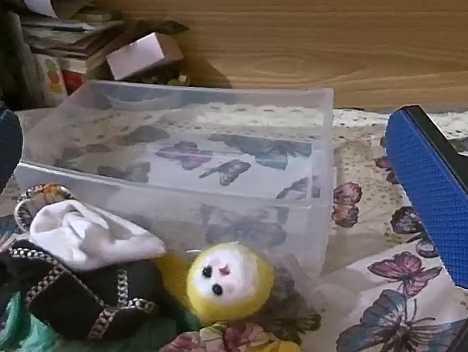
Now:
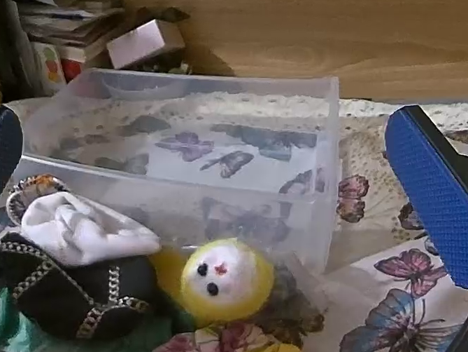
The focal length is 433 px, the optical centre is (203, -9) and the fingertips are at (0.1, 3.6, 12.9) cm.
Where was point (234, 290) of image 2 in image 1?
[237, 290]
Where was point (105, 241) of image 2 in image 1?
[113, 246]
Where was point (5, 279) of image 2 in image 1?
[15, 284]
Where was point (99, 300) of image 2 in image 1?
[109, 302]
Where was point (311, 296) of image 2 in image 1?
[308, 296]
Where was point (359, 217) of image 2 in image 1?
[353, 222]
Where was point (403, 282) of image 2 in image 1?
[396, 283]
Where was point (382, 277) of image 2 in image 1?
[375, 278]
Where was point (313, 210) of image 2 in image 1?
[309, 215]
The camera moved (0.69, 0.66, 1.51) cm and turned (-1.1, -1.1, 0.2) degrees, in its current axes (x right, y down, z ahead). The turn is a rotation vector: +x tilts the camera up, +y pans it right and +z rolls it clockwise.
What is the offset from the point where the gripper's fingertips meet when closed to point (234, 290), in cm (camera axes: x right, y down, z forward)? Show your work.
Same point in image 1: (237, 290)
Lens distortion: too large to triangulate
Estimated depth ≈ 18.1 cm
Right of the camera ≈ 1.5 cm
Down from the camera ≈ 15.2 cm
From the fingertips = (right, down, depth) − fingertips = (1.5, 15.2, 18.1) − (0.1, 3.6, 12.9) = (1.4, 11.6, 5.2) cm
Would the fingertips close on that exact spot? no
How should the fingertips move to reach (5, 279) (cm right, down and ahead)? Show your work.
Same point in image 1: (15, 284)
Lens distortion: too large to triangulate
Estimated depth ≈ 19.4 cm
Right of the camera ≈ -11.8 cm
Down from the camera ≈ 17.0 cm
From the fingertips = (right, down, depth) − fingertips = (-11.8, 17.0, 19.4) − (0.1, 3.6, 12.9) = (-11.9, 13.4, 6.5) cm
Would the fingertips close on that exact spot? no
